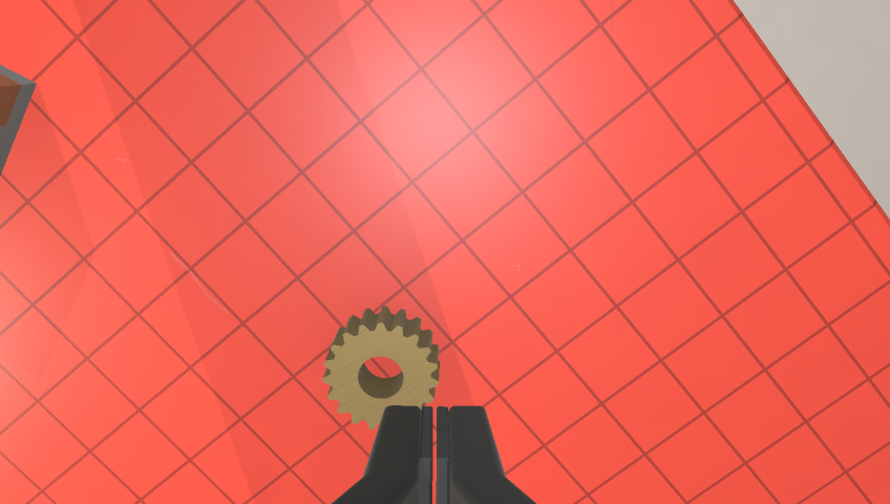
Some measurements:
Prompt: Report the horizontal and vertical correction that brings the gripper in line with the spot at pixel <473, 252>.
a) right 1.3 centimetres, up 2.0 centimetres b) right 1.3 centimetres, down 2.0 centimetres
Response: a) right 1.3 centimetres, up 2.0 centimetres

Prompt: You're looking through the wrist camera. How would you move to aim straight at the spot at pixel <829, 168>?
a) left 12.5 centimetres, up 4.8 centimetres b) right 12.5 centimetres, down 4.8 centimetres c) left 12.5 centimetres, down 4.8 centimetres d) right 12.5 centimetres, up 4.8 centimetres
Response: d) right 12.5 centimetres, up 4.8 centimetres

Prompt: Give me the range from the camera to the gear at <383, 341>.
a) 6.1 centimetres b) 24.8 centimetres c) 12.3 centimetres
Response: b) 24.8 centimetres

Prompt: Relative to the gripper, how far over to the left or right is the gear at <383, 341>?
Response: Left 1.6 centimetres

Prompt: Say the depth of the spot at pixel <829, 168>.
a) 12.9 centimetres b) 91.3 centimetres c) 47.6 centimetres d) 24.8 centimetres
Response: d) 24.8 centimetres

Prompt: Would the gripper have to move left or right to meet the spot at pixel <26, 394>?
a) left b) right
Response: a) left

